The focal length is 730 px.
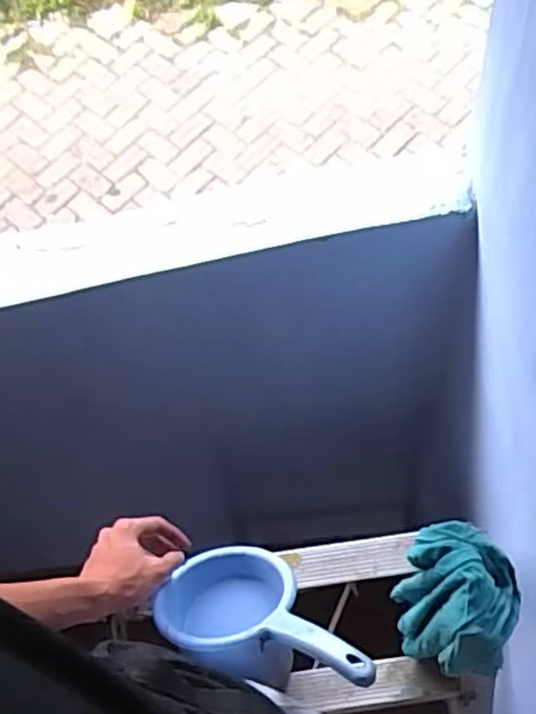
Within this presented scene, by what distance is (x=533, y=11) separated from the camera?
0.763 metres

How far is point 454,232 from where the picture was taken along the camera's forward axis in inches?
41.19

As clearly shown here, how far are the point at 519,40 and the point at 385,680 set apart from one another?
0.709 metres

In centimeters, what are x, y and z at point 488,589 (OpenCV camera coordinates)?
(20.7, 21.8, 64.3)

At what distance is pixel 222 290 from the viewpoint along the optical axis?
1170mm

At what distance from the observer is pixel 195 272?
115.7 cm

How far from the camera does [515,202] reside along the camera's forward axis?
0.914m

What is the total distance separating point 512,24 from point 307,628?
2.223 feet

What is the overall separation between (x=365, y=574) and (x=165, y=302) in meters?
0.563

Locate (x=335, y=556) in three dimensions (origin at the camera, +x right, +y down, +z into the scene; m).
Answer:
(0.080, 0.238, 0.839)

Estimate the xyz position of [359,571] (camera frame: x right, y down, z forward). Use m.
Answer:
(0.108, 0.253, 0.825)

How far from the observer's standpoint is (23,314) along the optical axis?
1224 mm

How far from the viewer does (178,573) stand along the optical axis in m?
0.798

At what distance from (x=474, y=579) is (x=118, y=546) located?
340 mm

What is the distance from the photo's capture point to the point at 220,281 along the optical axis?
1159mm

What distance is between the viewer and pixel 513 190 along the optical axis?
915 millimetres

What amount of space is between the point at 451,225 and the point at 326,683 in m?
0.644

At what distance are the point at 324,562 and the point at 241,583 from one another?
10.3 cm
